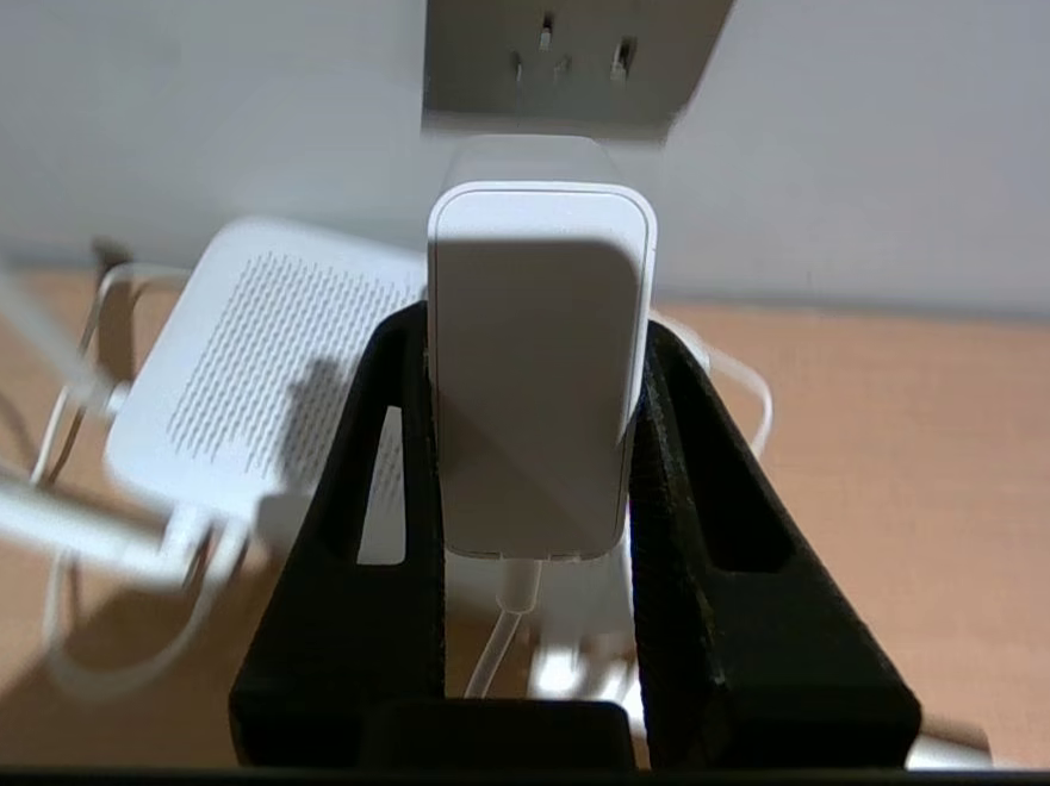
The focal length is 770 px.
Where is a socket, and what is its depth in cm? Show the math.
Pixel: (577, 13)
Edge pixels: (427, 33), (718, 33)
Apparent size = 718 - 427 = 291 px
Actual size: about 9.0 cm
Depth = focal length * actual size / apparent size = 770 * 9.0 / 291 = 23.8 cm
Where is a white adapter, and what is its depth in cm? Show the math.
Pixel: (539, 230)
Edge pixels: (429, 347), (644, 347)
Apparent size = 644 - 429 = 215 px
Actual size: about 2.9 cm
Depth = focal length * actual size / apparent size = 770 * 2.9 / 215 = 10.4 cm
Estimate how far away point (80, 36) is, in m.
0.231
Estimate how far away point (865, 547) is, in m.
0.304
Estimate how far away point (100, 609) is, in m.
0.279
